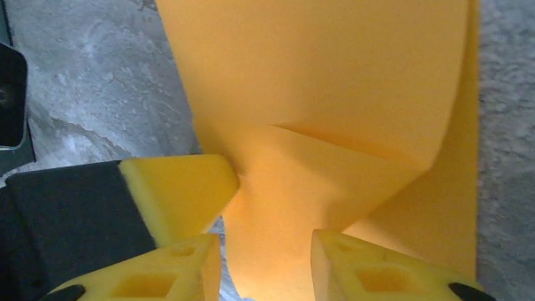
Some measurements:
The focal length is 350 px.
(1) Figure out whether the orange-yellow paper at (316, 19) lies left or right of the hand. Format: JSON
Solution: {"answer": "right"}
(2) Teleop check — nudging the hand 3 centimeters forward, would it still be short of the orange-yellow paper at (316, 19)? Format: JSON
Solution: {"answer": false}
